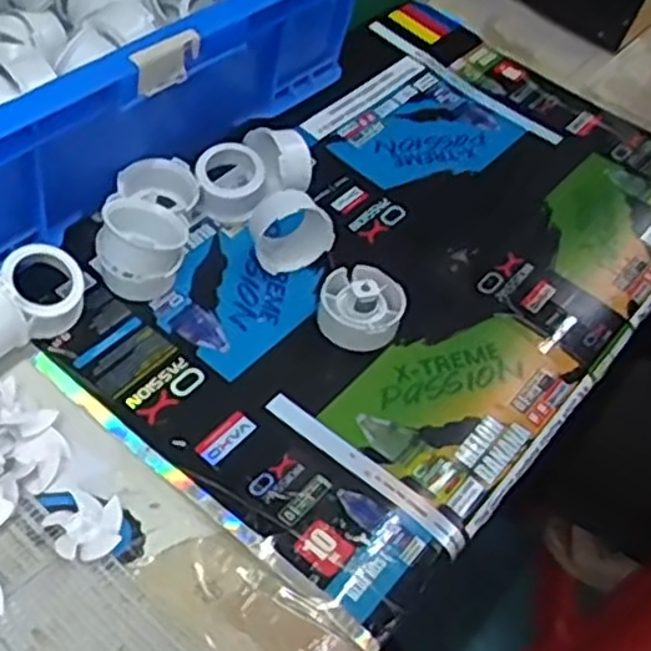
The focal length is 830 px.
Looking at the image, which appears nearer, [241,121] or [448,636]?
[241,121]

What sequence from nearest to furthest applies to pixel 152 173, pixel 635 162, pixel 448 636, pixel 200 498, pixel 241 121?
pixel 200 498, pixel 152 173, pixel 241 121, pixel 635 162, pixel 448 636

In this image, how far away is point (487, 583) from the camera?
111.0 cm

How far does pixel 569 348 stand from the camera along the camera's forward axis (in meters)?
0.57

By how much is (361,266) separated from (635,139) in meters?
0.32

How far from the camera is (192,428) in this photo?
476 mm

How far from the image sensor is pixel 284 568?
1.403 ft

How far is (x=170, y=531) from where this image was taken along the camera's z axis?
43.4 centimetres

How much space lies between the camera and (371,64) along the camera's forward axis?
764 mm

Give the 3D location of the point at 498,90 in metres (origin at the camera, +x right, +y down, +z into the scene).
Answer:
(0.150, -0.205, 0.744)

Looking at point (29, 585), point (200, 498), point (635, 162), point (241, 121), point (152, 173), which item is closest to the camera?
point (29, 585)

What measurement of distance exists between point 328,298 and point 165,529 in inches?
7.21

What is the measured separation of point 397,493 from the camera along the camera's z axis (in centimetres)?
46.7

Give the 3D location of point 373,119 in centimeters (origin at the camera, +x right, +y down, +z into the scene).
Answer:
(3.9, -16.8, 68.9)

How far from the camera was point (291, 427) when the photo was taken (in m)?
0.49

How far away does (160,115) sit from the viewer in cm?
60.1

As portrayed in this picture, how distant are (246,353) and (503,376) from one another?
6.45 inches

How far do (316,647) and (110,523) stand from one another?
12.3 centimetres

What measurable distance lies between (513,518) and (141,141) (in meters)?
0.71

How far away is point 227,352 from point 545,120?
0.37 metres

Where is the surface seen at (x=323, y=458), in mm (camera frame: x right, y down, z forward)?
(-1, 77, 476)

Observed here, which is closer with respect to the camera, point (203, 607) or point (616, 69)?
point (203, 607)

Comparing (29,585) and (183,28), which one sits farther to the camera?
(183,28)
